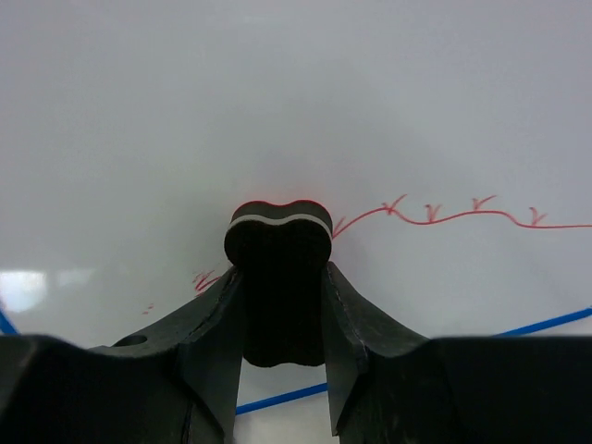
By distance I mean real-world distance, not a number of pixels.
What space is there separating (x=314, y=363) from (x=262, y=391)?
72 millimetres

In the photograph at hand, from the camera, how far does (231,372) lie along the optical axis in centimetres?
11.4

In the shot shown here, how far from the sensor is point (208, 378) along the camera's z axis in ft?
0.276

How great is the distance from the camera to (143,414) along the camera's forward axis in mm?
54

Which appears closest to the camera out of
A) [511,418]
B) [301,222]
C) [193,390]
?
[511,418]

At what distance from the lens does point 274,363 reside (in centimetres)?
15.1

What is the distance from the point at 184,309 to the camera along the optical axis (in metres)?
0.098

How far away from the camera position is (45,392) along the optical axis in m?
0.035

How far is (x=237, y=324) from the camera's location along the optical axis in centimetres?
12.3

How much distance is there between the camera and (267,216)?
133 mm

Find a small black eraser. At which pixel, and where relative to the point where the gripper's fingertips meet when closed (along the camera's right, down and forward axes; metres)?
(277, 269), offset (-0.002, -0.003, -0.014)

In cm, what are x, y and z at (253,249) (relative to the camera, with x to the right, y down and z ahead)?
(-1.6, 0.9, 13.2)

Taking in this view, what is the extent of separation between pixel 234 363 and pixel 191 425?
0.046m

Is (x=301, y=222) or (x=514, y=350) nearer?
(x=514, y=350)

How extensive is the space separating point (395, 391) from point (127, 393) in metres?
0.036

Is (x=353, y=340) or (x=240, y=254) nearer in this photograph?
(x=353, y=340)

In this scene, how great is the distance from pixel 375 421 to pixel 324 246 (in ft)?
0.244

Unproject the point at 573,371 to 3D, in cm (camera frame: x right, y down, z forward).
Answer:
(2.4, 1.3, 3.2)
